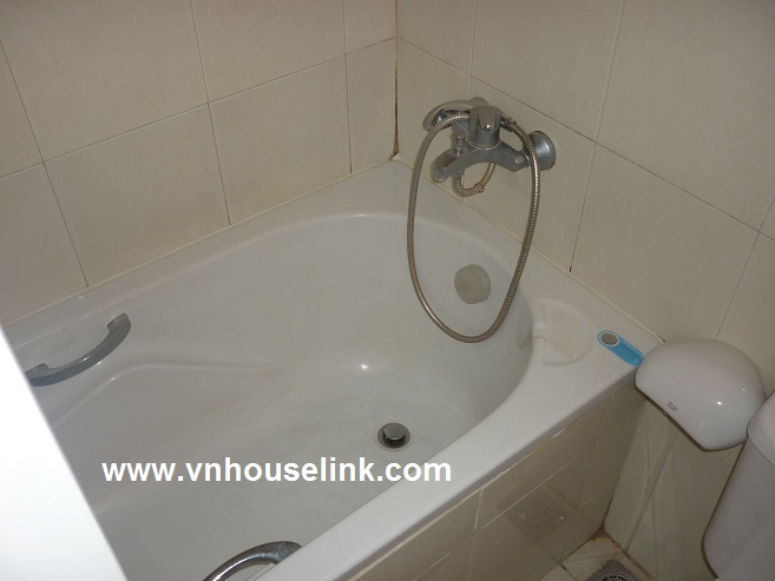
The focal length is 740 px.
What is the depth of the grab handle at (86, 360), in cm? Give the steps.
Edges: (31, 385), (131, 324)
Physical size ≈ 21.0 cm
Apparent size = √((131 − 31)² + (385 − 324)²) = 117 px
Depth = focal length × physical size / apparent size = 740 × 21.0 / 117 = 132.8 cm
